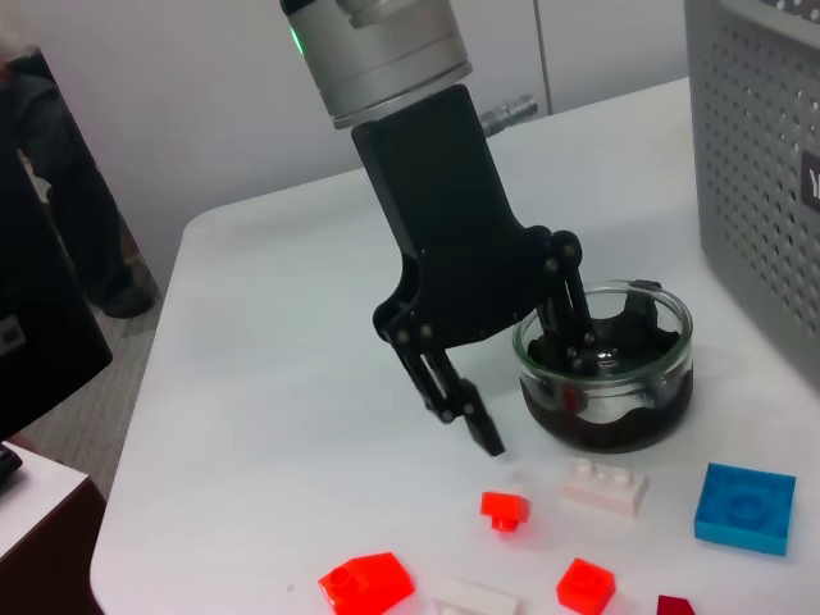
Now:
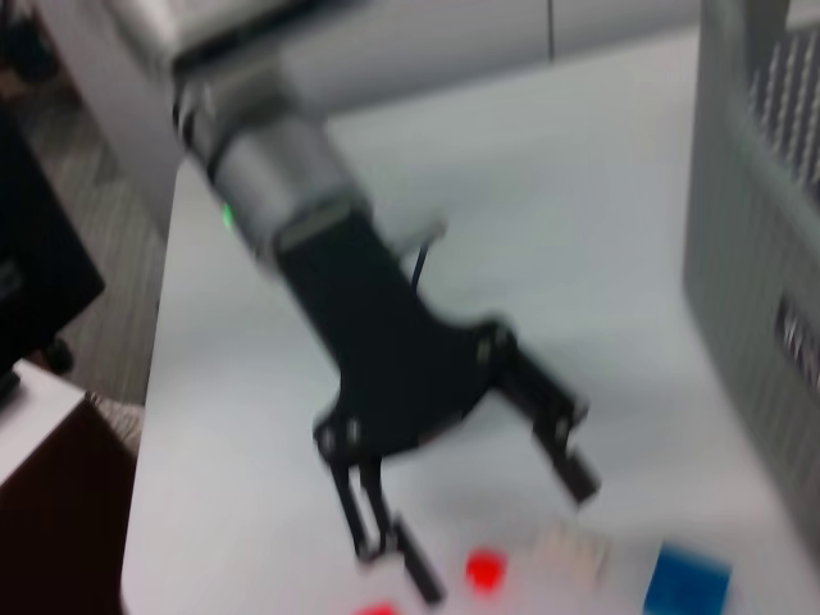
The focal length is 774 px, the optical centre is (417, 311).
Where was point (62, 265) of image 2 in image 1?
[68, 326]
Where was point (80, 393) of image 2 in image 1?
[83, 475]
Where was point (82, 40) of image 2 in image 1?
[98, 100]
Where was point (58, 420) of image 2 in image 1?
[56, 504]
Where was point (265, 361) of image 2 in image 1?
[263, 362]
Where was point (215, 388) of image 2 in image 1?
[209, 390]
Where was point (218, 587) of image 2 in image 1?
[198, 572]
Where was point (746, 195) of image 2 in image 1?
[749, 66]
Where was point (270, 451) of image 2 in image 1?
[264, 440]
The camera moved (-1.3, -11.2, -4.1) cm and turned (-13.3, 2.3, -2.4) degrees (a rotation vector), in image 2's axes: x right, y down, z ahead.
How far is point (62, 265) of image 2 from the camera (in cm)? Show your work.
Match in image 1: (68, 326)
Lens distortion: small
With the camera's turn undone = (68, 326) rotated by (13.3, -2.3, 2.4) degrees = (24, 126)
Disparity in y = 126 - 265 = -139 px
Pixels from centre = 126 - 311 = -185 px
Depth = (focal length * move down - pixels from centre * move ahead) / disparity = (774 * (-11.2) - (-185) * (-4.1)) / (-139) = (-8668.8 - 758.5) / (-139) = -9427.3 / (-139) = 67.8 cm
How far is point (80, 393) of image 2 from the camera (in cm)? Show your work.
Match in image 1: (83, 475)
Lens distortion: small
With the camera's turn undone = (83, 475) rotated by (13.3, -2.3, 2.4) degrees = (50, 280)
Disparity in y = 280 - 393 = -113 px
Pixels from centre = 280 - 311 = -31 px
Depth = (focal length * move down - pixels from centre * move ahead) / disparity = (774 * (-11.2) - (-31) * (-4.1)) / (-113) = (-8668.8 - 127.1) / (-113) = -8795.9 / (-113) = 77.8 cm
